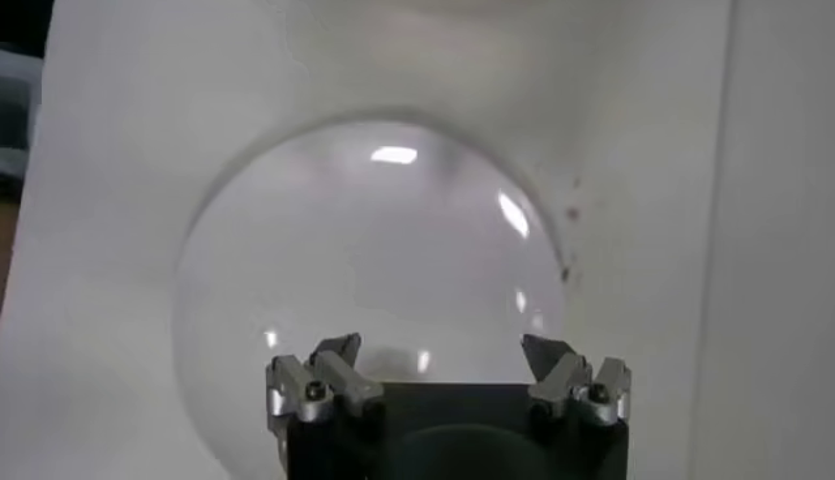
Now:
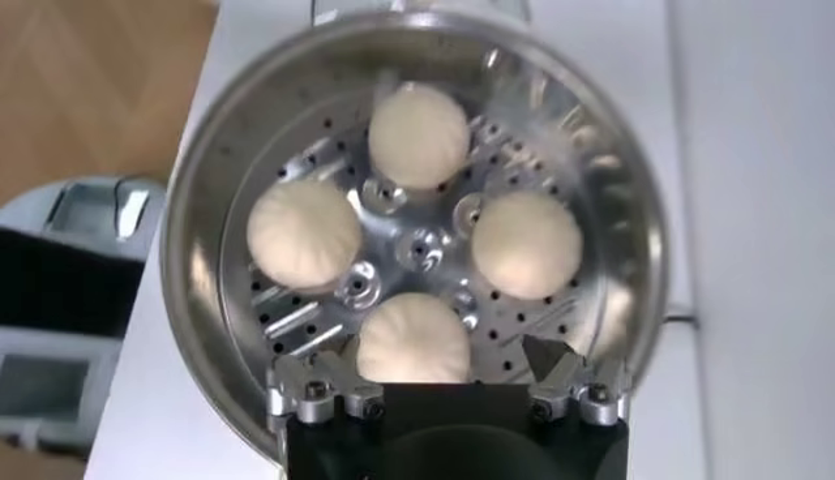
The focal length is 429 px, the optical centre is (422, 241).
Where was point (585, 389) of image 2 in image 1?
on the gripper
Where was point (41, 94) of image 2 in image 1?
out of view
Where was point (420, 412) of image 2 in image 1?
on the gripper
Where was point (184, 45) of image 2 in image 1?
out of view
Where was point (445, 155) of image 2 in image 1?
out of view
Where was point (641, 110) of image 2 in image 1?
out of view
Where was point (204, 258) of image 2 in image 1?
out of view
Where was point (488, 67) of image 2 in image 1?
out of view
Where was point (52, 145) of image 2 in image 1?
out of view
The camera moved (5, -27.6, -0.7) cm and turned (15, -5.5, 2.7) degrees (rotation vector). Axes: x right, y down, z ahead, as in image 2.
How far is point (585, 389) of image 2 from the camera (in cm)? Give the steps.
In image 1: it moves with the camera, so can't triangulate
Estimated depth: about 15.9 cm
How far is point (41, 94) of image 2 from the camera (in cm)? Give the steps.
In image 1: out of view, so can't triangulate
Estimated depth: about 129.4 cm
